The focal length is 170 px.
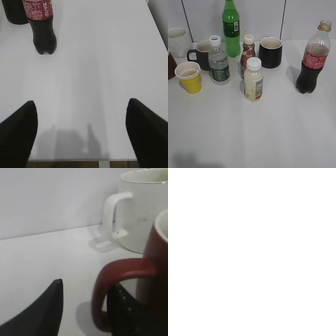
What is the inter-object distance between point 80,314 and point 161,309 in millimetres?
74

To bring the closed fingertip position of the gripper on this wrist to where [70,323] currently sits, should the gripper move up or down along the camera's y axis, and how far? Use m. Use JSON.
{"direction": "down", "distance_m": 0.028}

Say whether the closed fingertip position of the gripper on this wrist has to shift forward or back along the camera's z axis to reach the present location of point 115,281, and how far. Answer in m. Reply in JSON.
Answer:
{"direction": "back", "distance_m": 0.020}

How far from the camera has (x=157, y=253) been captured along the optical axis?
9.8 centimetres

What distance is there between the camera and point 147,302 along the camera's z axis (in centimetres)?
11.5

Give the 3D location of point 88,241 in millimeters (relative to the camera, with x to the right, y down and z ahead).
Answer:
(7, -16, 261)

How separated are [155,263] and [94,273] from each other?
105mm

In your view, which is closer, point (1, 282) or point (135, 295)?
point (135, 295)

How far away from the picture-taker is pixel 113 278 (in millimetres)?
101

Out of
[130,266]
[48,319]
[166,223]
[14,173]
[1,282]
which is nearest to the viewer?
[48,319]

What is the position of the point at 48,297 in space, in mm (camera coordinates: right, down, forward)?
(-19, 24, 92)

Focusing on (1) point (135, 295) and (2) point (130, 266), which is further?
(1) point (135, 295)

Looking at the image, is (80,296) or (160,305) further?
(80,296)

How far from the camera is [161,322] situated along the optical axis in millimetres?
71

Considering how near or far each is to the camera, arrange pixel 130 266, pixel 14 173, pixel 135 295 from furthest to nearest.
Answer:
pixel 14 173
pixel 135 295
pixel 130 266

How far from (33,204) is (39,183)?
3.3 centimetres

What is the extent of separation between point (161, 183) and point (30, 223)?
0.654 ft

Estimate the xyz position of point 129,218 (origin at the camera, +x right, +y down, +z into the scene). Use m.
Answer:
(0.055, -0.040, 0.208)

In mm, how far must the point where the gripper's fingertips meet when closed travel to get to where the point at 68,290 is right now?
60

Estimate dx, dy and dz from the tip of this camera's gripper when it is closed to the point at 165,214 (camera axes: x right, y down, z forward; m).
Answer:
(0.056, -0.058, 0.001)

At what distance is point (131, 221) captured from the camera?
8.16 inches

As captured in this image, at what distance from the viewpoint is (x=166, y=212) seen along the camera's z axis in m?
0.123

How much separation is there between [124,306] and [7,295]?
0.139 m

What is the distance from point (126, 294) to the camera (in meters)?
0.095

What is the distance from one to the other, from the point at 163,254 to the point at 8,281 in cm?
16.9

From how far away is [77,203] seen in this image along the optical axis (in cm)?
28.0

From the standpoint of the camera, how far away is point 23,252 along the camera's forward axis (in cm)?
24.9
